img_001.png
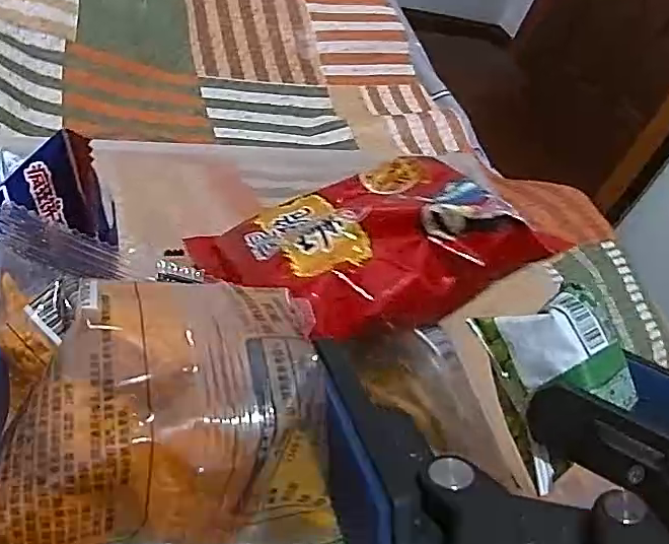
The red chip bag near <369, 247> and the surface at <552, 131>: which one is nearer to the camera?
the red chip bag near <369, 247>

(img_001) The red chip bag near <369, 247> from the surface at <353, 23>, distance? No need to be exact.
45 cm

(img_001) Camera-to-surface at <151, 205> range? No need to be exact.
21 cm

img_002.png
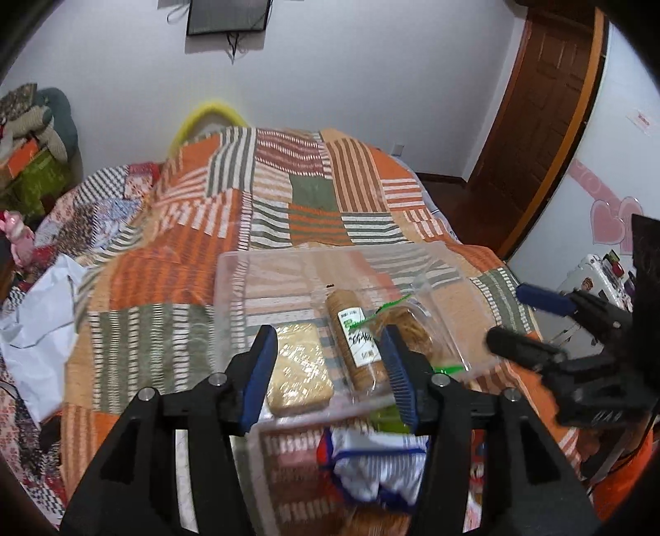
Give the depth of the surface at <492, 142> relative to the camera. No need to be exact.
166 cm

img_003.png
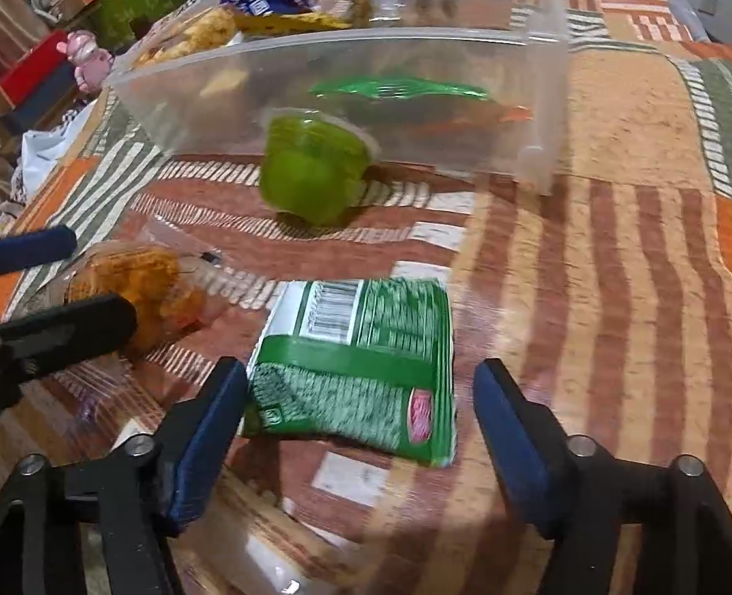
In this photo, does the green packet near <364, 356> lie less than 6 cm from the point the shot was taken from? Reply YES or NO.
NO

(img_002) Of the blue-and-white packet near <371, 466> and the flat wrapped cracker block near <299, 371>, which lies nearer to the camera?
the blue-and-white packet

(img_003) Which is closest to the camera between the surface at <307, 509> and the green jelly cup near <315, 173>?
the surface at <307, 509>

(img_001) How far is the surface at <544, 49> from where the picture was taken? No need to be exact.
214 cm

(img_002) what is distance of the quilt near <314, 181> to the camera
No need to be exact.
56 cm

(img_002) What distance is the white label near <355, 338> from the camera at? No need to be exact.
23 cm

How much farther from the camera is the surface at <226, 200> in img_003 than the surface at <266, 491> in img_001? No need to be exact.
9 cm

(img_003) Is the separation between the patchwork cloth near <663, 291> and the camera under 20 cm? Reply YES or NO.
YES

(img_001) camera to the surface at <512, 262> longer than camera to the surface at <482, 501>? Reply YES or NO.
YES

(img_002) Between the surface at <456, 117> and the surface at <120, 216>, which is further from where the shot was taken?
the surface at <456, 117>

